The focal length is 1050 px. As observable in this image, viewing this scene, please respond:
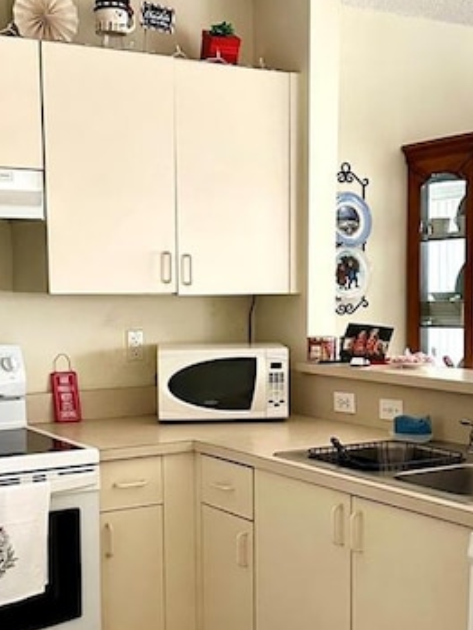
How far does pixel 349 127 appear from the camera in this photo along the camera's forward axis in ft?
15.0

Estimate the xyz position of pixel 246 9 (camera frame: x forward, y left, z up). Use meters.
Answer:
(4.19, -0.04, 1.17)

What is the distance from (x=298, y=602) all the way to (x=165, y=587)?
1.97 ft

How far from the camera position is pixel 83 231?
11.3ft

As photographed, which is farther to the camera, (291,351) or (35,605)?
(291,351)

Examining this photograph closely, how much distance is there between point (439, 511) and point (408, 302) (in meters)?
2.51

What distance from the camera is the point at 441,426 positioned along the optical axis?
322cm

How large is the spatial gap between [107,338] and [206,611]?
1.10 m

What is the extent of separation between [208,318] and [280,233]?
0.48 m

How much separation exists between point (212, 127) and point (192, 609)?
1.64m

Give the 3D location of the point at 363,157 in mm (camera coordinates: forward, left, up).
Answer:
(4619, -551, 672)

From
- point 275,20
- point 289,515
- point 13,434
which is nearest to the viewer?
point 289,515

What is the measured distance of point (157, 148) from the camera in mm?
3593

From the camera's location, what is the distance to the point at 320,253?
395cm

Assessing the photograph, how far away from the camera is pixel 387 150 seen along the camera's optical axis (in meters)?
4.69

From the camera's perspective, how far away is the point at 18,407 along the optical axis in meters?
3.52

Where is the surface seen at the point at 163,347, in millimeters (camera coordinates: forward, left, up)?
(3702, 256, -117)

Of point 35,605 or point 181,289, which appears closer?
point 35,605

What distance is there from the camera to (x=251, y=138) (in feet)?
12.5

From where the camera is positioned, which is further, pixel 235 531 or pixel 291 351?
pixel 291 351

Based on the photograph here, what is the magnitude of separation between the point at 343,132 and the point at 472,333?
1.02 m

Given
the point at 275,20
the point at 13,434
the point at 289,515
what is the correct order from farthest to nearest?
the point at 275,20 > the point at 13,434 > the point at 289,515

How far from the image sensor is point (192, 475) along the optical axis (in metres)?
3.32
